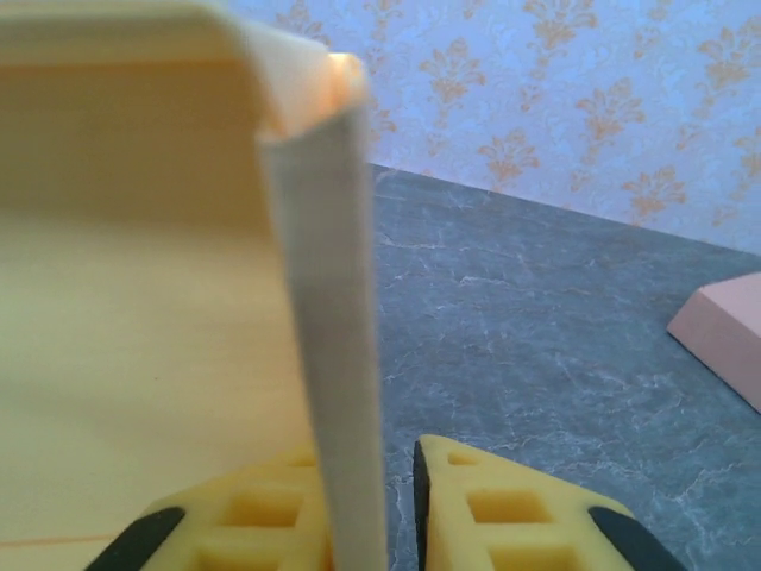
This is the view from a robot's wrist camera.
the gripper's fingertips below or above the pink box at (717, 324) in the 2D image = Below
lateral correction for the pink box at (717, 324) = Right
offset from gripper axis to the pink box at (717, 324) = 21.9 cm right, 8.5 cm down
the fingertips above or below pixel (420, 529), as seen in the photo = Above
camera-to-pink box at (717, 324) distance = 30.3 cm
